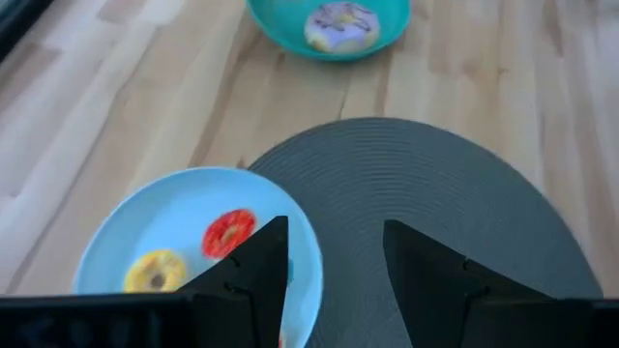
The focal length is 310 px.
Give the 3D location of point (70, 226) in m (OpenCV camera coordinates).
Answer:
(-0.208, 0.043, 0.266)

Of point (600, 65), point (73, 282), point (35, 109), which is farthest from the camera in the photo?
point (600, 65)

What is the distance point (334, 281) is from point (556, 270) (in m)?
0.21

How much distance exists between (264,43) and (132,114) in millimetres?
164

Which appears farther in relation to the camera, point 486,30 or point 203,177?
point 486,30

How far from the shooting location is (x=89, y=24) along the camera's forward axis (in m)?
0.35

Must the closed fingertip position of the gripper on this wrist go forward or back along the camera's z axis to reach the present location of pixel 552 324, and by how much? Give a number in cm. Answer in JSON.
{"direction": "back", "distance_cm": 6.6}

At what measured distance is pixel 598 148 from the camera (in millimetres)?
345

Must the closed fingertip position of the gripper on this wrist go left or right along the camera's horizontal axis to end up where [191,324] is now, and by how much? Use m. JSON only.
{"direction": "left", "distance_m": 0.024}

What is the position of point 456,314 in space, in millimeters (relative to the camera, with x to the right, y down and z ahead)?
(31, 29, 66)

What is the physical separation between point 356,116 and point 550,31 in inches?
12.35

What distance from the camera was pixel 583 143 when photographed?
346mm

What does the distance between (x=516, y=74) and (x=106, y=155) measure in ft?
1.52

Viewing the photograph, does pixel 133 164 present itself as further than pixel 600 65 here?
No

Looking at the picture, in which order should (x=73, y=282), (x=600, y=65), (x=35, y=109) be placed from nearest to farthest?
1. (x=73, y=282)
2. (x=35, y=109)
3. (x=600, y=65)

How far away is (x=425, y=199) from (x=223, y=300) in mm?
285

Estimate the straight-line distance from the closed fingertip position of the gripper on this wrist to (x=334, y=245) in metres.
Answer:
0.17

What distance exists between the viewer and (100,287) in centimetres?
23.4

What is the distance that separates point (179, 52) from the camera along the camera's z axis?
35.0 cm

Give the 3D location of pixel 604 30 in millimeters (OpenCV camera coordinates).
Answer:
(401, -201, 425)

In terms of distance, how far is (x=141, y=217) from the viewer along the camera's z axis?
0.26 m

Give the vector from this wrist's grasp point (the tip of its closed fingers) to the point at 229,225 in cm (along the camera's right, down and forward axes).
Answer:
(-7.6, 2.0, 14.2)

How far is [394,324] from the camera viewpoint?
25.6 centimetres

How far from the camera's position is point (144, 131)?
0.31 meters

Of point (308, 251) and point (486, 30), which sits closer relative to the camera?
point (308, 251)

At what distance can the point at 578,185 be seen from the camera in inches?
12.74

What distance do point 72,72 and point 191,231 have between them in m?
0.22
